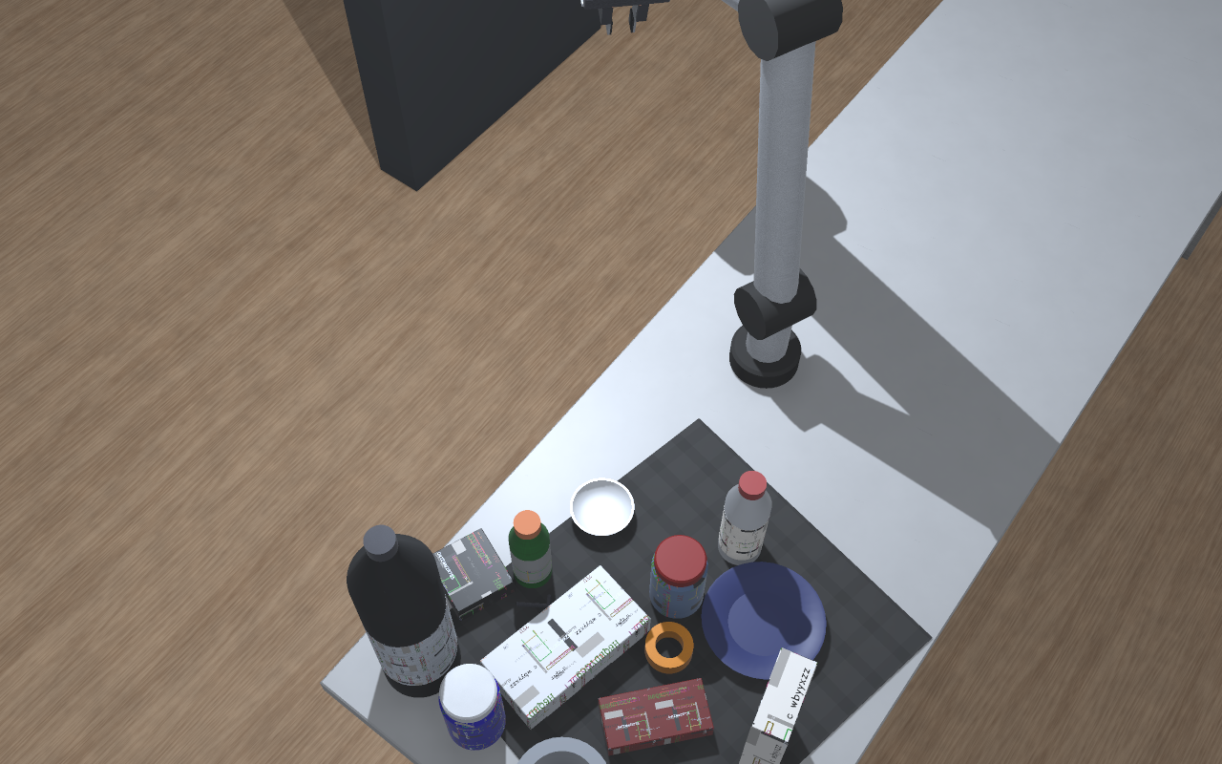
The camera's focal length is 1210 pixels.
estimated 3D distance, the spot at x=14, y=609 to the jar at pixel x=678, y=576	1.4 m
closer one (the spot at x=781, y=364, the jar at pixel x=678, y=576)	The jar at pixel x=678, y=576
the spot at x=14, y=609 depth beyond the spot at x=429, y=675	0.8 m
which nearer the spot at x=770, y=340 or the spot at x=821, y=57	The spot at x=770, y=340
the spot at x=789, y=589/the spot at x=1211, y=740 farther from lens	The spot at x=1211, y=740
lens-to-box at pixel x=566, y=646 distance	1.3 m
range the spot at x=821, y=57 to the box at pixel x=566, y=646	2.0 m
